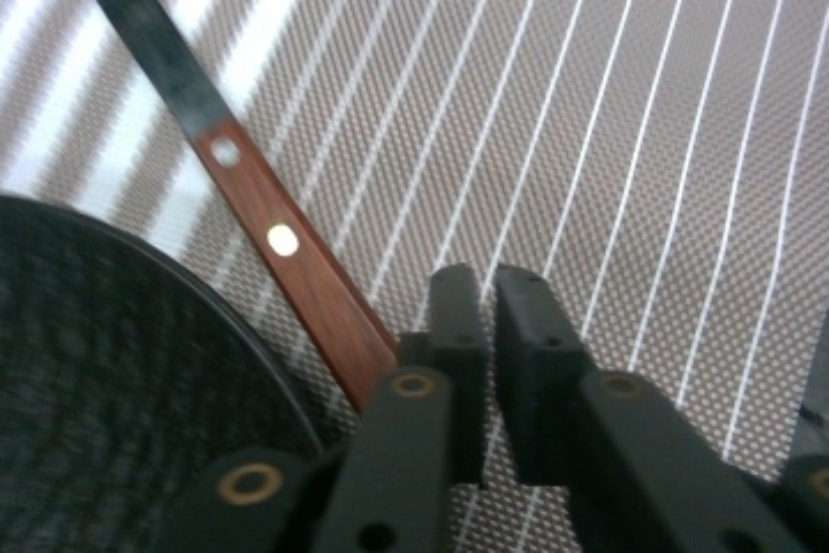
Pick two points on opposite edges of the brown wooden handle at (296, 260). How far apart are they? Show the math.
Real size: about 1.3 cm
Endpoints: (274, 275), (322, 245)
Apparent size = sqrt((322 - 274)^2 + (275 - 245)^2) = 57 px
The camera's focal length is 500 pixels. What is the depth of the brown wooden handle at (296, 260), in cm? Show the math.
Distance = focal length * real size / apparent size = 500 * 1.3 / 57 = 11.4 cm
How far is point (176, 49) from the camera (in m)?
0.135
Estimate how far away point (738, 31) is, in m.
0.136
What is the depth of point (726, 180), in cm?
12.7
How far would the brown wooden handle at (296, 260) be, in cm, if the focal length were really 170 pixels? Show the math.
Distance = focal length * real size / apparent size = 170 * 1.3 / 57 = 3.9 cm
